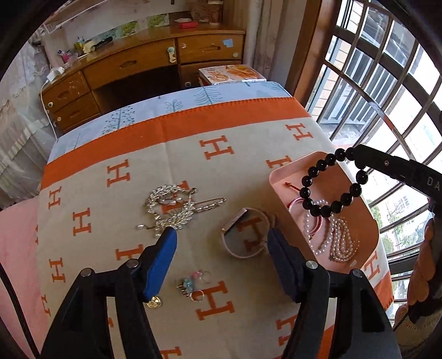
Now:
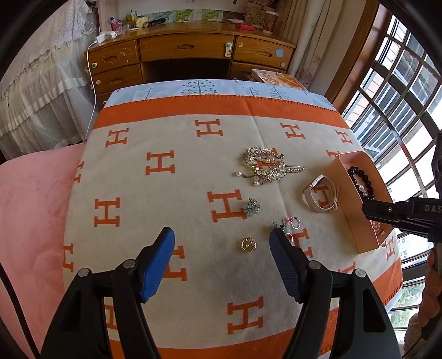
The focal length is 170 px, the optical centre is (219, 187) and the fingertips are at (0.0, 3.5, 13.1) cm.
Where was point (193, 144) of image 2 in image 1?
[103, 197]
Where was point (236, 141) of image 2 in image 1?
[141, 183]
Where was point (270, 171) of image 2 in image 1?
[172, 218]
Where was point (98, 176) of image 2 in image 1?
[47, 238]
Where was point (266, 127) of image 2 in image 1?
[180, 153]
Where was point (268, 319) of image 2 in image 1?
out of view
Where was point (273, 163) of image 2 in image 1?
[182, 203]
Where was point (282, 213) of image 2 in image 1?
[190, 267]
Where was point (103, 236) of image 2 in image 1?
[59, 290]
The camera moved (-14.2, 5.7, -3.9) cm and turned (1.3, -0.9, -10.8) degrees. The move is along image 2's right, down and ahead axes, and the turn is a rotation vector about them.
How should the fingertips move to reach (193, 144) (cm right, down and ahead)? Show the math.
In image 1: (103, 197)
Lens distortion: too large to triangulate
Depth ≈ 27.1 cm
Right of the camera ≈ -4.4 cm
Down from the camera ≈ -7.0 cm
Offset = (right, down, depth) − fingertips = (-4.4, -7.0, 27.1) − (0.0, 3.5, 13.1) = (-4.4, -10.5, 14.0) cm
Would the fingertips close on that exact spot? no
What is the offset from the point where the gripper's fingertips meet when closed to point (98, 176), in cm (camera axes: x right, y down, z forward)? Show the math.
In image 1: (47, 238)
Lens distortion: too large to triangulate
Depth ≈ 22.7 cm
Right of the camera ≈ -20.0 cm
Down from the camera ≈ -1.9 cm
Offset = (right, down, depth) − fingertips = (-20.0, -1.9, 22.7) − (0.0, 3.5, 13.1) = (-20.0, -5.4, 9.6) cm
Would the fingertips close on that exact spot? no
